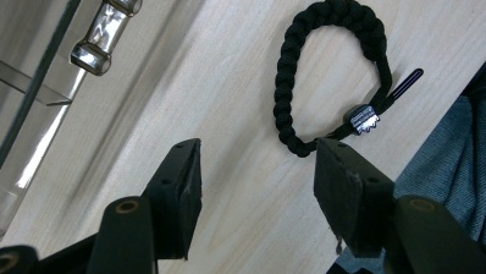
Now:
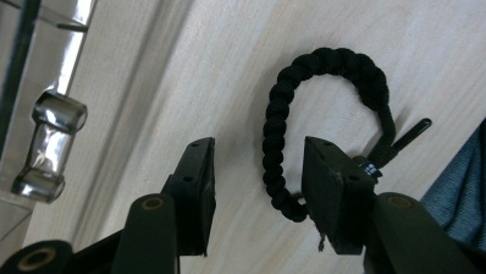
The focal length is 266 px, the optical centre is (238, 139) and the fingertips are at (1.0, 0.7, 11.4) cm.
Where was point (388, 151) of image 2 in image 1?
[386, 100]
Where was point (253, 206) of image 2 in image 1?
[261, 146]
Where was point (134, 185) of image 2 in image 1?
[156, 114]
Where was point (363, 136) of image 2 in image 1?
[363, 86]
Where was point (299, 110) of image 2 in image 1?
[309, 57]
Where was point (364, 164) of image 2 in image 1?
[365, 113]
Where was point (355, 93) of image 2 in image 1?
[358, 45]
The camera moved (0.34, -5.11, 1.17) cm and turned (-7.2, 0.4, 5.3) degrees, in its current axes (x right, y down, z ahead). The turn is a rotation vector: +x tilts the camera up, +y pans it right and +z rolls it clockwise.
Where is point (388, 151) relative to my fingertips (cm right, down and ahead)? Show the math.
Same point in image 1: (386, 100)
Lens distortion: small
Corrected for the turn = (386, 100) rotated by (7.2, -0.4, -5.3) degrees = (382, 51)
Parallax in y = 51 - 151 = -100 px
Pixels from centre = 51 - 139 = -88 px
Depth = (focal length * move down - pixels from centre * move ahead) / parallax = (266 * (-5.11) - (-88) * 1.17) / (-100) = (-1359.26 - (-102.96)) / (-100) = -1256.3 / (-100) = 12.6 cm
Right of the camera = (x - centre x) * depth / focal length = (388 - 238) * 12.6 / 266 = 7.1 cm
Down from the camera = (y - centre y) * depth / focal length = (151 - 139) * 12.6 / 266 = 0.6 cm
Offset = (right, down, depth) - fingertips = (7.1, 0.6, 12.6) - (1.0, 0.7, 11.4) = (6.1, -0.1, 1.2) cm
Would closing now pinch that exact spot? no
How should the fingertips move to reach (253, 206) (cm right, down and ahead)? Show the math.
Same point in image 1: (261, 146)
Lens distortion: small
Corrected for the turn = (261, 146) rotated by (7.2, -0.4, -5.3) degrees = (258, 110)
Parallax in y = 110 - 206 = -96 px
Pixels from centre = 110 - 139 = -29 px
Depth = (focal length * move down - pixels from centre * move ahead) / parallax = (266 * (-5.11) - (-29) * 1.17) / (-96) = (-1359.26 - (-33.93)) / (-96) = -1325.33 / (-96) = 13.8 cm
Right of the camera = (x - centre x) * depth / focal length = (253 - 238) * 13.8 / 266 = 0.8 cm
Down from the camera = (y - centre y) * depth / focal length = (206 - 139) * 13.8 / 266 = 3.5 cm
Offset = (right, down, depth) - fingertips = (0.8, 3.5, 13.8) - (1.0, 0.7, 11.4) = (-0.2, 2.8, 2.4) cm
Would closing now pinch that exact spot? no
